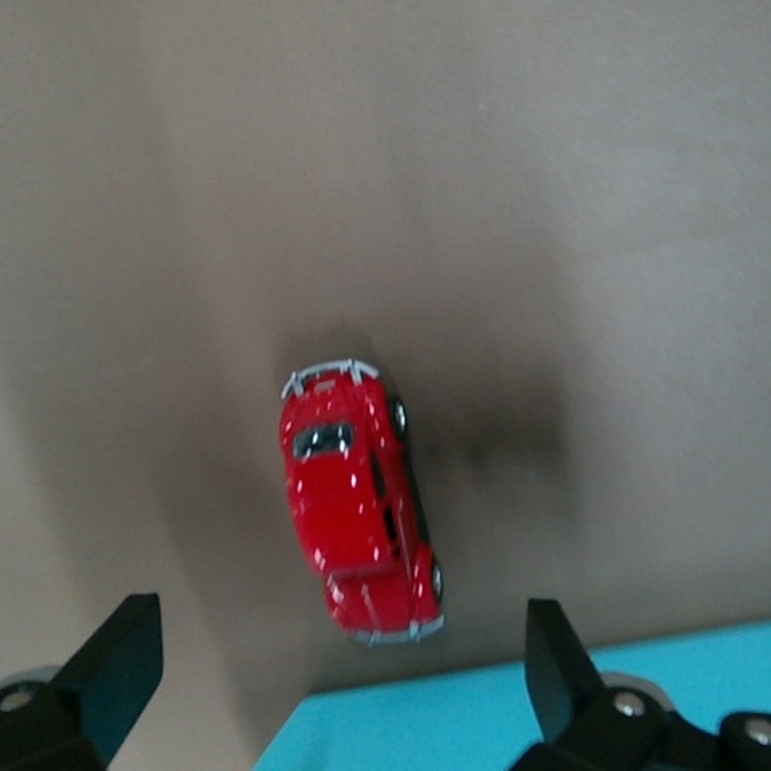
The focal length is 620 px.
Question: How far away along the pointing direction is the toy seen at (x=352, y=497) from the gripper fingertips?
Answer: Roughly 5.4cm.

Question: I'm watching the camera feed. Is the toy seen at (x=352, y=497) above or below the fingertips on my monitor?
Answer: Above.

